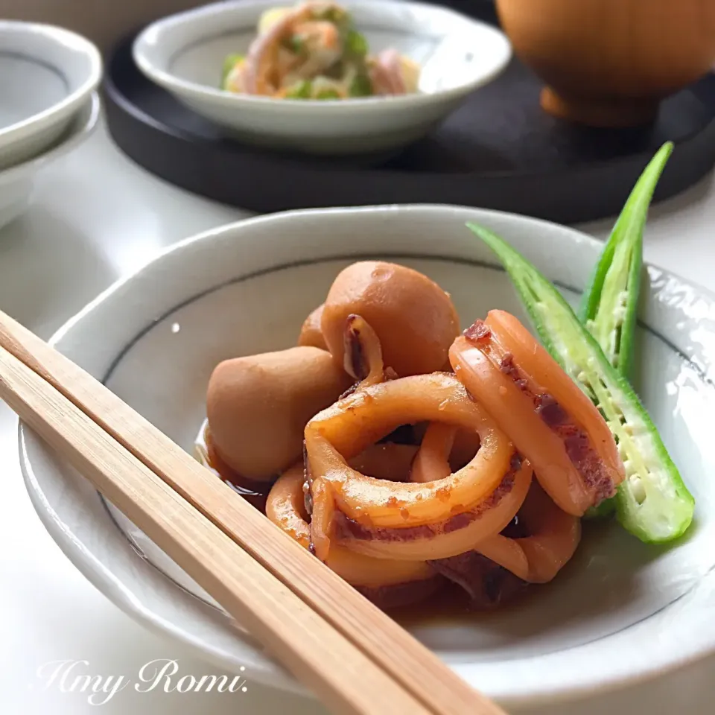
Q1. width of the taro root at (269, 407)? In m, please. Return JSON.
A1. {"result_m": 0.028}

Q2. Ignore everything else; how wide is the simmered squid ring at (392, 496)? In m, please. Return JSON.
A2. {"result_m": 0.043}

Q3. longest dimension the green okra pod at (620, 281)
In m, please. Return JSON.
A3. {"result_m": 0.098}

